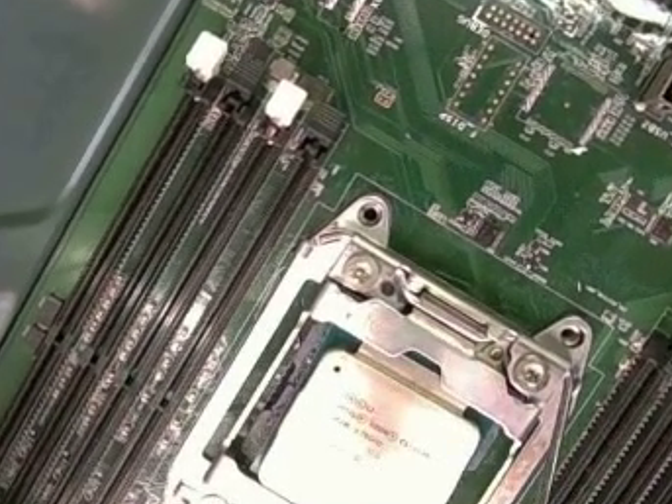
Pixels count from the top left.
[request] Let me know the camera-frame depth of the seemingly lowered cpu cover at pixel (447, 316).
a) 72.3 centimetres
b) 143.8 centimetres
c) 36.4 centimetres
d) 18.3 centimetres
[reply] d
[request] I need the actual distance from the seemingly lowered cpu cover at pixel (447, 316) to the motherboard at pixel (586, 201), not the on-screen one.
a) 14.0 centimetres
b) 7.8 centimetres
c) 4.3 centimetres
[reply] c
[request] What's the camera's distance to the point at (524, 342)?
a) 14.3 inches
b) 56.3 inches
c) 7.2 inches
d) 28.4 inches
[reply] c
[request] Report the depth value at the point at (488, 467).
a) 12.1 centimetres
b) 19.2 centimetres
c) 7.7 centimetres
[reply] b
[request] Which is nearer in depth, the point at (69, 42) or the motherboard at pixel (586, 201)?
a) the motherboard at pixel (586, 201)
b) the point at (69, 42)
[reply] b
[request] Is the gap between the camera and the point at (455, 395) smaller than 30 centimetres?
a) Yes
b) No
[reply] a
